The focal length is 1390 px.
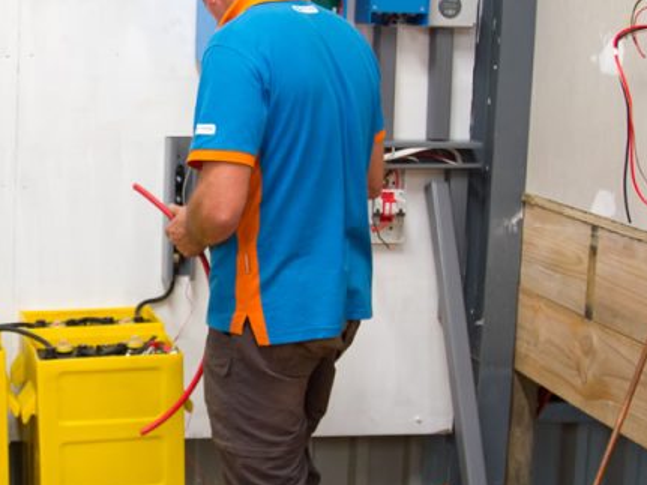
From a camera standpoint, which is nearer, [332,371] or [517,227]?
[332,371]

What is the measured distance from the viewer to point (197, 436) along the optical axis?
3865mm

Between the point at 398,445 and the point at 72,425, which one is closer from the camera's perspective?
the point at 72,425

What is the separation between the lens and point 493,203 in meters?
3.82

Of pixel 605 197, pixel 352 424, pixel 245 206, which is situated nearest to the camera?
pixel 245 206

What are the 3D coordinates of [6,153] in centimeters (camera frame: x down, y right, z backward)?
(-24, -84, -364)

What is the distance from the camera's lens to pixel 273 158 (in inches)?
111

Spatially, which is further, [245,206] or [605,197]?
[605,197]

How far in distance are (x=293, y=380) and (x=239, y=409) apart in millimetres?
132

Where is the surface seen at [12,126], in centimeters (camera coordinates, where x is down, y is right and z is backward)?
(-31, -82, -363)

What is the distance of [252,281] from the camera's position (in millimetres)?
2889

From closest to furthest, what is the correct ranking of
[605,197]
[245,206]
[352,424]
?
[245,206] < [605,197] < [352,424]

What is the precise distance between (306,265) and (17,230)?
1111 mm

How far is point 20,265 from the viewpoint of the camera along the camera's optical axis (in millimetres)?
3682

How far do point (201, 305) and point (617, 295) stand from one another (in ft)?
3.78

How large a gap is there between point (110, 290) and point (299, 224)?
1062mm

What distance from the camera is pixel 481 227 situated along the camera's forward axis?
12.8 ft

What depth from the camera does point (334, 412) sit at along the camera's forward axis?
397 centimetres

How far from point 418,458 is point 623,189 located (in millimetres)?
1233

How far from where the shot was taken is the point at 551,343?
3.66 metres

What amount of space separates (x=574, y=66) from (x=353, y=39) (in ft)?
2.47

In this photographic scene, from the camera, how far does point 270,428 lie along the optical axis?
2965 millimetres

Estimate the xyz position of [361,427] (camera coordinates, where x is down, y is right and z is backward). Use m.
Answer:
(0.53, 0.11, -4.00)
